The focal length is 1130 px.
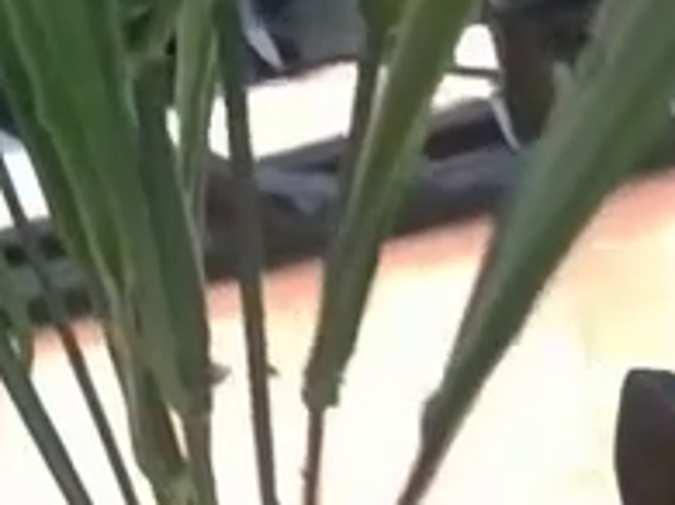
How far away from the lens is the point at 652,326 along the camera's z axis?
1.322 ft

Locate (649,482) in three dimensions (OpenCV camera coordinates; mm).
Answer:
(27, 20, 103)

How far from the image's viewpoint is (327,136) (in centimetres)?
54.5

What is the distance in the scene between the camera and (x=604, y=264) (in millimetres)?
438

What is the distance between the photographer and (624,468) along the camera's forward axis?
4.27 inches

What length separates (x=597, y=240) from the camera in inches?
17.76

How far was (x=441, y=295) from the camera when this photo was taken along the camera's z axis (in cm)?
44.7

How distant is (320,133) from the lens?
1.817ft

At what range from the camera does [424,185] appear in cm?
48.3

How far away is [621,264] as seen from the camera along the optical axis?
17.15 inches
